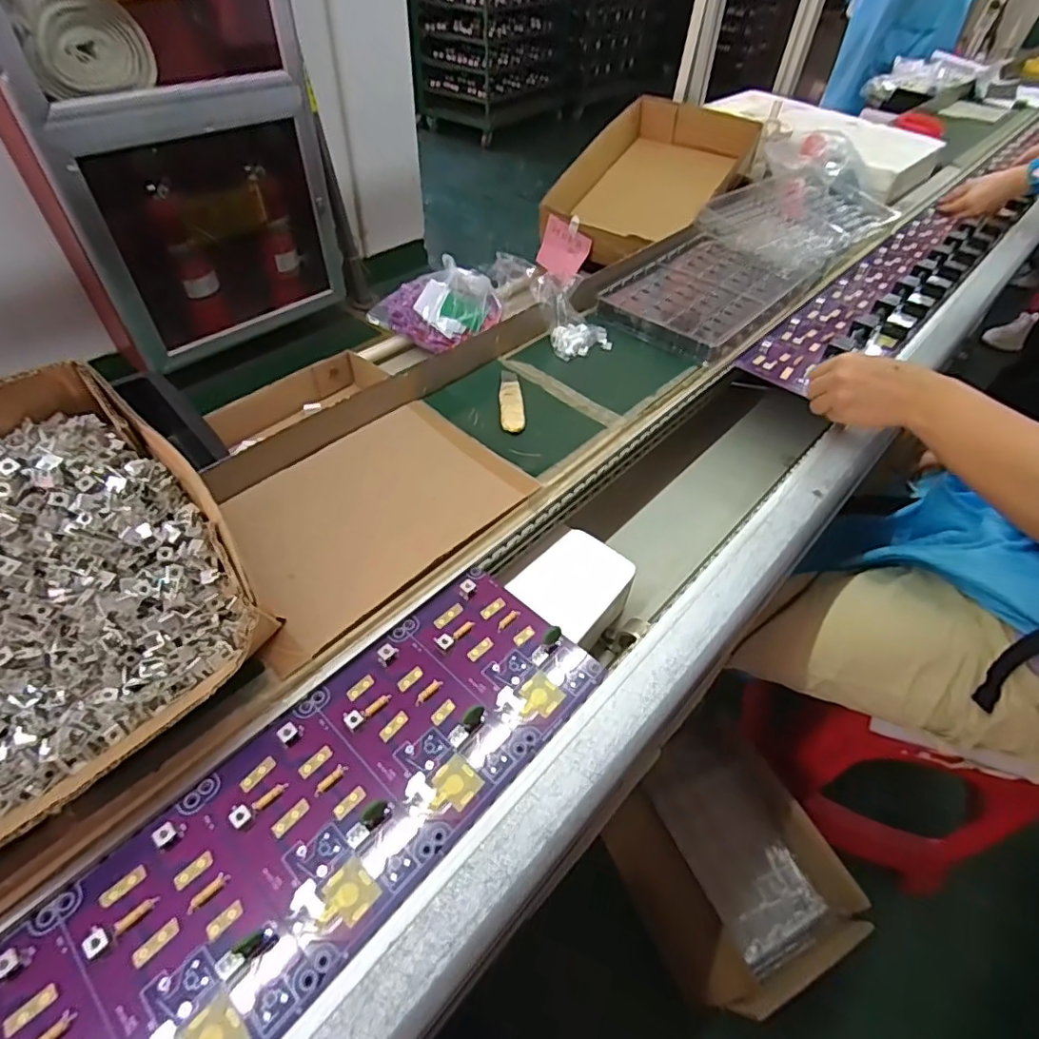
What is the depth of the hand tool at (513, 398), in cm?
62.2
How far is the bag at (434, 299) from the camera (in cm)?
87.9
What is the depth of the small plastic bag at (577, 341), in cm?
69.8
